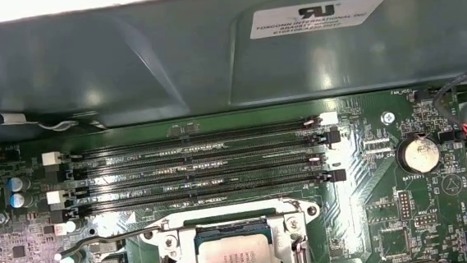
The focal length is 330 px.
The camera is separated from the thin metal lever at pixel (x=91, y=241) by 0.184 m.
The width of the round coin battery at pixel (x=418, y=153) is 0.024 m.
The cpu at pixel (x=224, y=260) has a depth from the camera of 0.178 m.
